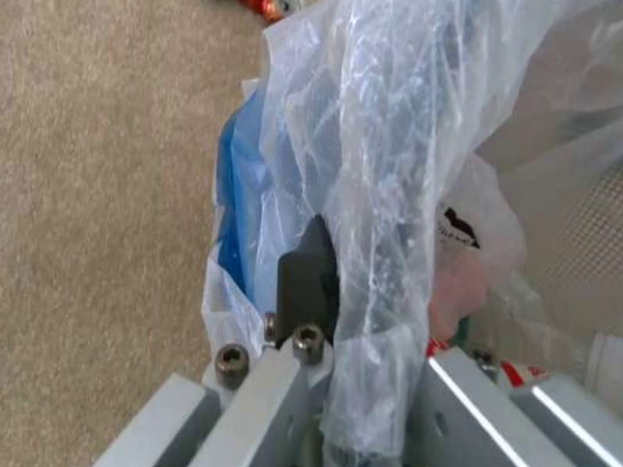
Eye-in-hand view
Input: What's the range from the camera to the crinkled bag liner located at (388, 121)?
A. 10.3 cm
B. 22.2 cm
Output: A
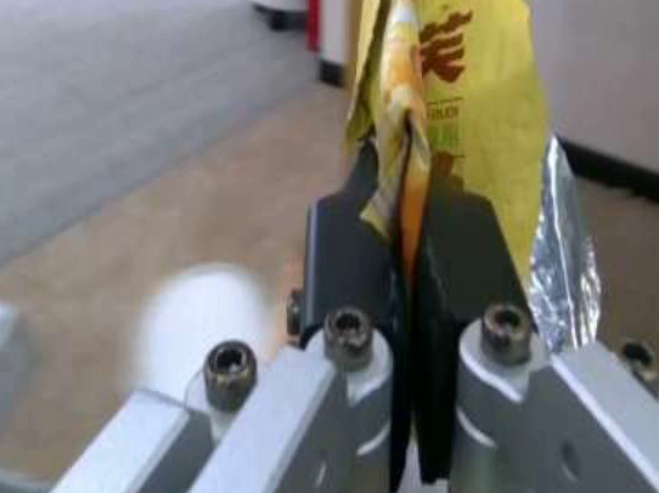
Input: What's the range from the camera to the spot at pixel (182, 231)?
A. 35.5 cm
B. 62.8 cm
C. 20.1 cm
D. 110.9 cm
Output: D
